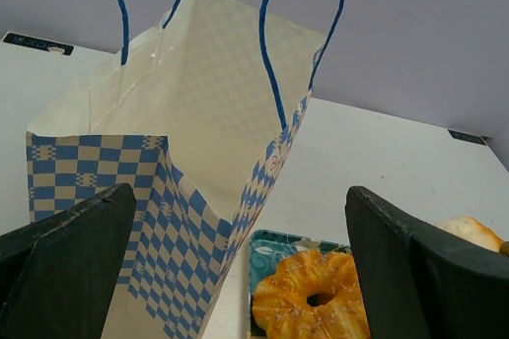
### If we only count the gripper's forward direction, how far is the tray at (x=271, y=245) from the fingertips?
157 mm

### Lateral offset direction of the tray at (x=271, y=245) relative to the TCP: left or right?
right

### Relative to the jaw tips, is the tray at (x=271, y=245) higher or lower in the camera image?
lower

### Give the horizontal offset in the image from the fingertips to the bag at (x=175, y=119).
left: 99 mm

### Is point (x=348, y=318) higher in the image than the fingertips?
no

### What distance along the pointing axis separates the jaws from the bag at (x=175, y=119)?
278 mm

